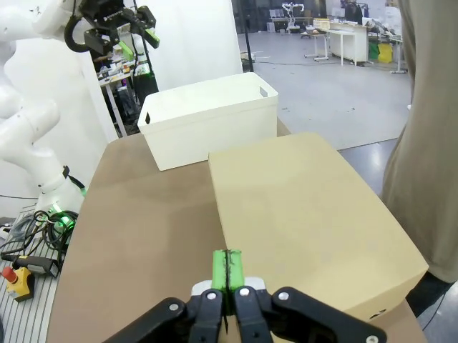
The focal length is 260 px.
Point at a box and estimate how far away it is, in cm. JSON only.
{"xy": [188, 121], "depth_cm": 60.1}
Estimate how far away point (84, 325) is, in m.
0.346
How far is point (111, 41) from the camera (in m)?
0.387
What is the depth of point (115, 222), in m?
0.542
